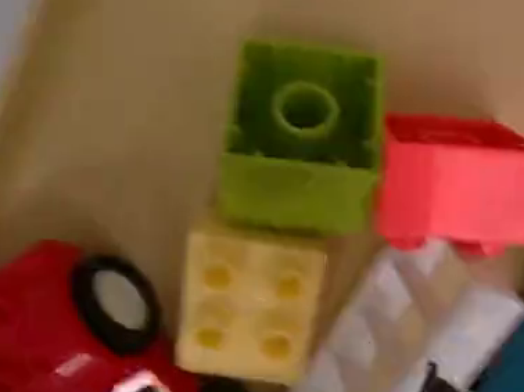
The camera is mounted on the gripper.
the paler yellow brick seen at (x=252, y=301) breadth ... 3.4 cm
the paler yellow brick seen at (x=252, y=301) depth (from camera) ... 13.0 cm
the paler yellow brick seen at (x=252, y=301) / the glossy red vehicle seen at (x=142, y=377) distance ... 3.4 cm
